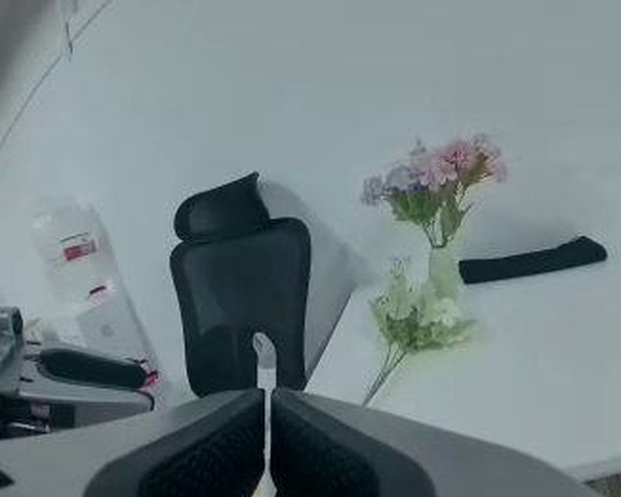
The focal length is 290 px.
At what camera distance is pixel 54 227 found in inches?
35.84

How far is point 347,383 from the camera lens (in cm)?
39.3

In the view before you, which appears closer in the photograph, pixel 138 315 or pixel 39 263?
pixel 138 315

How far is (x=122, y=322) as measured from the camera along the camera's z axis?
1.107 metres

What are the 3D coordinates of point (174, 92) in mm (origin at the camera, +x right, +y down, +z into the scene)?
(-444, -532, 831)

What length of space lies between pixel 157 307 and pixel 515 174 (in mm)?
1317

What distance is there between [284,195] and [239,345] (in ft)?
1.478

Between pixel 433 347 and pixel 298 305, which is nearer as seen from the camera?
pixel 433 347

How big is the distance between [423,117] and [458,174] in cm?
29.6

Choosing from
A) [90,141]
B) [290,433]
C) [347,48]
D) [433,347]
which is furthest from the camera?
[90,141]

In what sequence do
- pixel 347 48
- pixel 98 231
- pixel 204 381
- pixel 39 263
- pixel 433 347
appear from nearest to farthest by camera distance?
pixel 433 347 → pixel 347 48 → pixel 204 381 → pixel 98 231 → pixel 39 263

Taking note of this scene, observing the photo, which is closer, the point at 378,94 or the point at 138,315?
the point at 378,94

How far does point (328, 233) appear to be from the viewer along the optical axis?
803 mm

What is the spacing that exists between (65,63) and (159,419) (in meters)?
1.730

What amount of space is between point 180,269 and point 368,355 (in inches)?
26.64

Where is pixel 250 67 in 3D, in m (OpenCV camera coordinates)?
(-0.161, -0.525, 0.741)

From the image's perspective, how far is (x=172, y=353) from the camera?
44.99 inches

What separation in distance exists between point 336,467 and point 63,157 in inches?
66.58

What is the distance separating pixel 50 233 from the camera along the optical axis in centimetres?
90.5

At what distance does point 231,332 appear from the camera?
0.787 metres

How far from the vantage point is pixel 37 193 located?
126.6 centimetres

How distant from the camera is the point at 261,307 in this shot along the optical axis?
0.750 m

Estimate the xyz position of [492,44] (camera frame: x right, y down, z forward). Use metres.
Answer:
(0.441, -0.476, 0.554)
